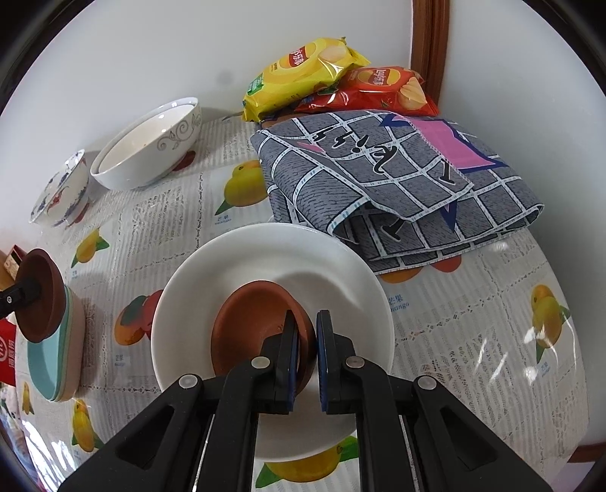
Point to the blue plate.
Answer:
(49, 363)

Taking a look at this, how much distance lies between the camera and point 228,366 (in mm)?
112

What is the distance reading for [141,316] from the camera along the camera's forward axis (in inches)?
6.56

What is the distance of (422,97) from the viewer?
0.221m

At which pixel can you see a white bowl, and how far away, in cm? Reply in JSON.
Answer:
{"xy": [182, 295], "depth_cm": 11.7}

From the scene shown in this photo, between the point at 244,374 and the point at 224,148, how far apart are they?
0.303 m

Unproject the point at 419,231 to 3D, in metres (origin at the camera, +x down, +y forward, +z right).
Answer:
(-0.021, 0.167, 0.086)

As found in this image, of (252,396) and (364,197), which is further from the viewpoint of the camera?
(364,197)

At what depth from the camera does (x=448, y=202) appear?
0.162 metres

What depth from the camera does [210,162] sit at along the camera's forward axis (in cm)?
26.9

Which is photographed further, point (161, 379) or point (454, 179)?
point (454, 179)

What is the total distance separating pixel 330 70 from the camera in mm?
218

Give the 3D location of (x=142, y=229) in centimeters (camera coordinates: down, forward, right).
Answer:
(-3.3, 21.9, -19.1)

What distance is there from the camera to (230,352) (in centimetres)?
11.4

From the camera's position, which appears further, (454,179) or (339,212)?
(454,179)

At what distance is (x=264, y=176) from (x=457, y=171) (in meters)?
0.187

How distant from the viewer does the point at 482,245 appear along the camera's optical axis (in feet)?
0.548

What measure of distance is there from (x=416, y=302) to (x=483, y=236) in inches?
3.44

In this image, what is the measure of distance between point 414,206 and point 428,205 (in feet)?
0.041

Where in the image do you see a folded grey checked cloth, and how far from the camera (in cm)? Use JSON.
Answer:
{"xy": [379, 170], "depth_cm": 18.9}
